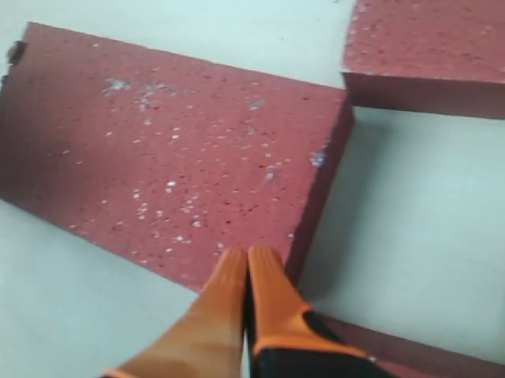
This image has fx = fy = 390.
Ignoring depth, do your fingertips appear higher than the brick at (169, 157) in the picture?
no
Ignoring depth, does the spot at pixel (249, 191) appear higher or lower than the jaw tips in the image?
higher
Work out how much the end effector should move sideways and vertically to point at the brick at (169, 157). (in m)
left by 0.046 m and up by 0.002 m
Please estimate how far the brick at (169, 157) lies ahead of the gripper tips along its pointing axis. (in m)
0.112 m
